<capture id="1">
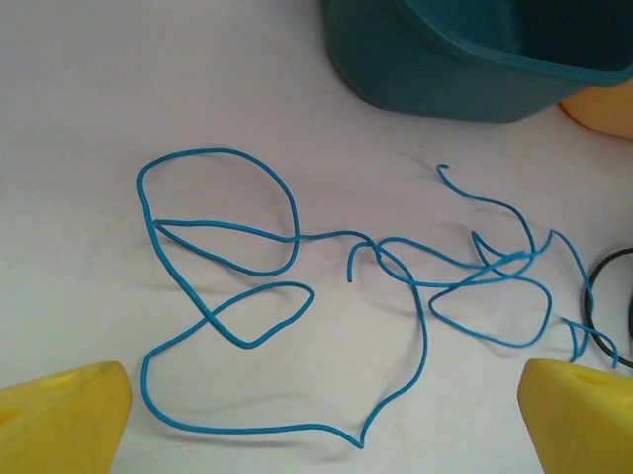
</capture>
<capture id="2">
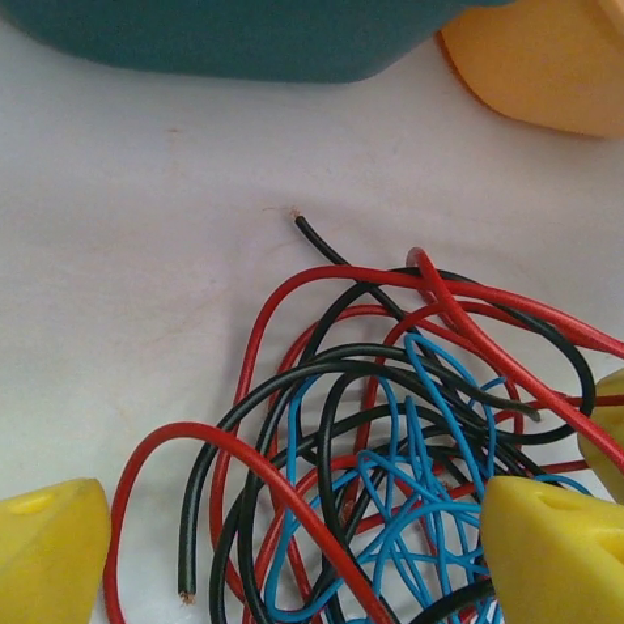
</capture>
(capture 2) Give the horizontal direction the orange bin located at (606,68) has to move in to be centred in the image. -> Left.
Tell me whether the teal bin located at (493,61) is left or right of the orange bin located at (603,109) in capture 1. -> Left.
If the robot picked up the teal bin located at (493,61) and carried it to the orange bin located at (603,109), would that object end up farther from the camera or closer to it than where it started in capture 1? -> Farther.
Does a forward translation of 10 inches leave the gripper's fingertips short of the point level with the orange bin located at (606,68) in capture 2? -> No.
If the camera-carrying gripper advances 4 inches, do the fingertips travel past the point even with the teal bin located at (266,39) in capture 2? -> Yes.
